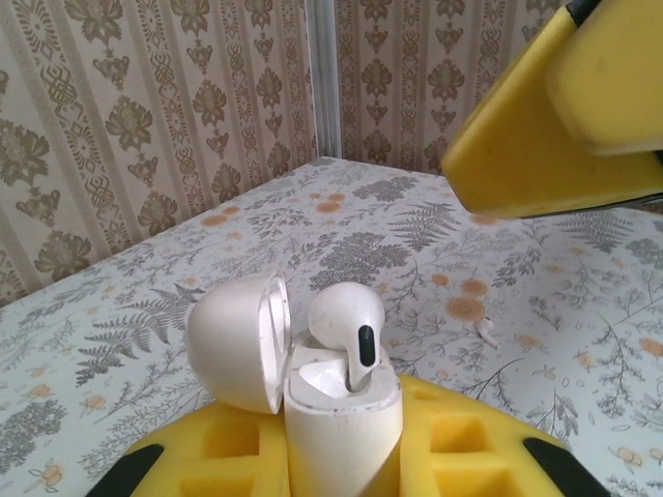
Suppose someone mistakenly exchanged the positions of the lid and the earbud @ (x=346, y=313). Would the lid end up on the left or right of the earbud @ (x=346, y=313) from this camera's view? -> right
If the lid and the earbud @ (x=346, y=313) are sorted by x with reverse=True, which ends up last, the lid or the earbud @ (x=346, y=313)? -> the lid
